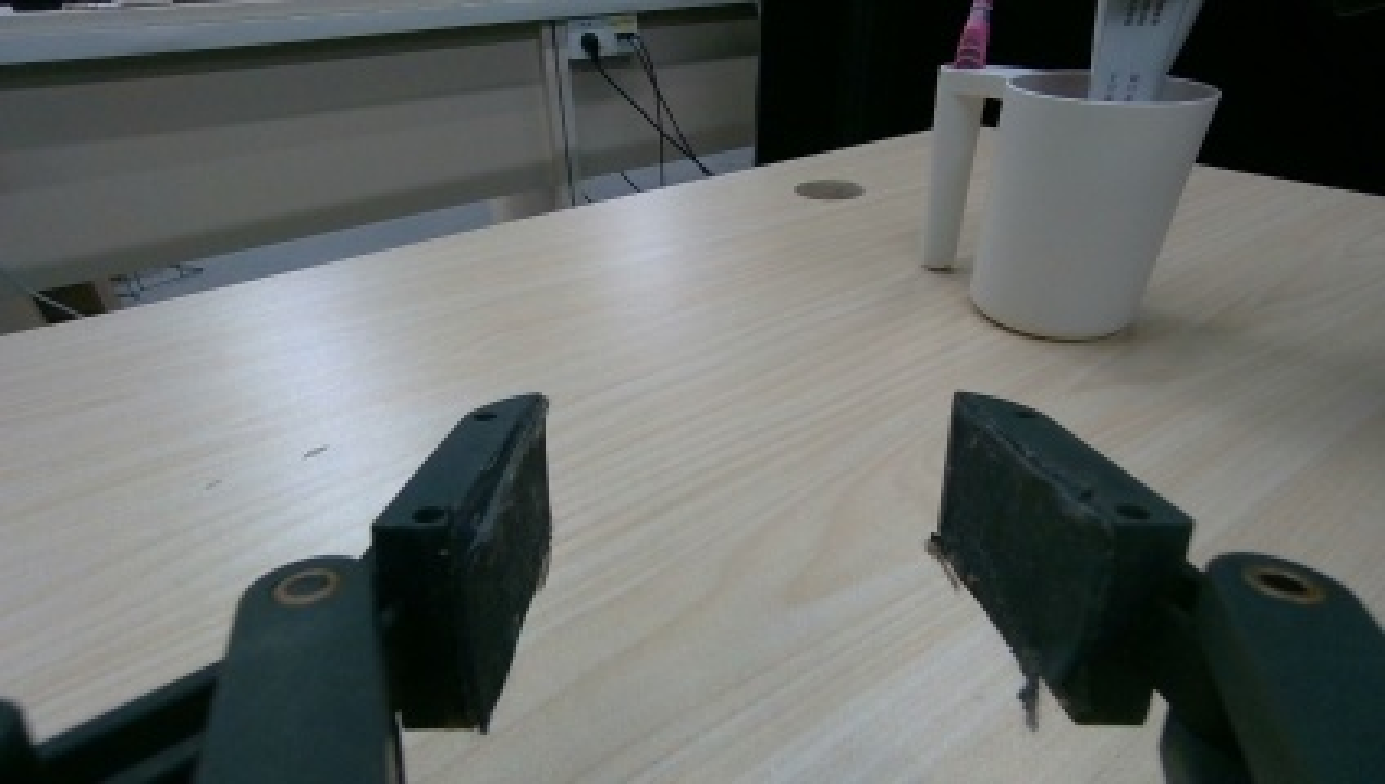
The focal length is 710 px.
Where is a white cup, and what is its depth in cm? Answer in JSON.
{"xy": [1092, 155], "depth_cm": 25.7}
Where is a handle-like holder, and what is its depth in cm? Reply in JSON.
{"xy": [968, 86], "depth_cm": 31.4}
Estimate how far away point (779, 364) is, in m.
0.293
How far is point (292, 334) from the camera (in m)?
0.332
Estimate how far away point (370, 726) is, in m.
0.050
